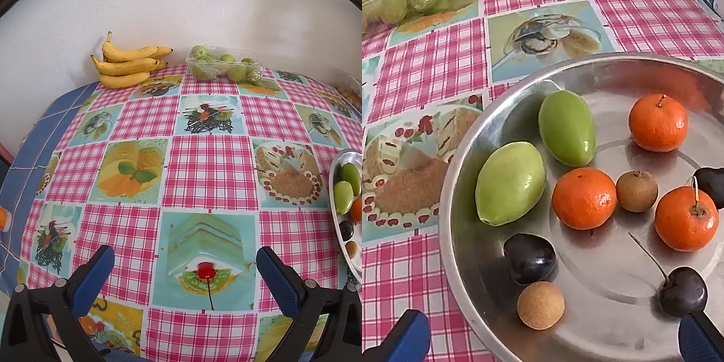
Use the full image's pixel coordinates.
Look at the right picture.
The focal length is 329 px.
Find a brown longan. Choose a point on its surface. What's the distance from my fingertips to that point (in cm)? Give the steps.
Where the fingertips would meet: at (554, 313), depth ≈ 12.9 cm
Brown longan: at (637, 190), depth ≈ 18.1 cm
Ahead = object depth − fingertip depth = 18.1 − 12.9 = 5.2 cm
Right of the fingertips ≈ 4.7 cm
Down from the fingertips ≈ -5.5 cm
Total distance = √(ahead² + right² + down²) = √(5.2² + 4.7² + (-5.5)²) = 8.9 cm
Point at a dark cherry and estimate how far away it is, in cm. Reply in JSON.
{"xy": [682, 290], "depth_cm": 15.9}
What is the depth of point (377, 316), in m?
0.19
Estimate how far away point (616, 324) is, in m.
0.18
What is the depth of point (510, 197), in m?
0.18
